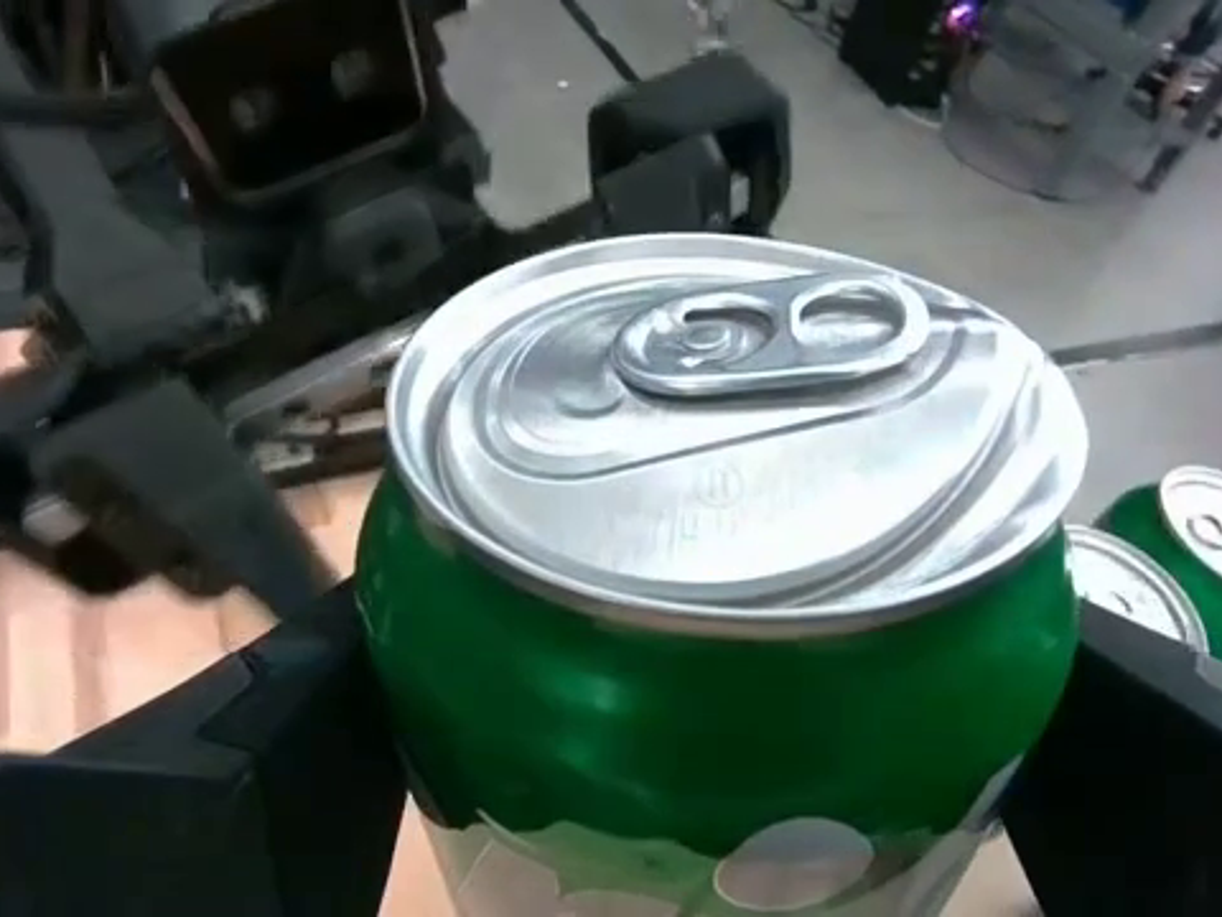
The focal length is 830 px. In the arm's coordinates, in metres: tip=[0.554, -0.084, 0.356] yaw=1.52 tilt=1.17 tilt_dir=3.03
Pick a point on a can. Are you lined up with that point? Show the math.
Can: at (1215, 531)
Spot straight below the gripper: (711, 592)
Error right in the image ≈ 0.183 m
Error up in the image ≈ 0.102 m
Image right, in the arm's axes = (cos(yaw), sin(yaw)) = (cos(1.52), sin(1.52)) = (0.051, 0.999)
Image up, in the arm's axes = (-sin(yaw), cos(yaw)) = (-0.999, 0.051)
Move = error right × image right + error up × image up = 0.183 × (0.051, 0.999) + 0.102 × (-0.999, 0.051) = (-0.093, 0.188) m
Goal = tip + move = (0.554, -0.084) + (-0.093, 0.188) = (0.461, 0.104) m
Length of the move = √((-0.093)² + 0.188²) = 0.210 m
Lined up (within 0.02 m)? 0.210 ≥ 0.02, so no
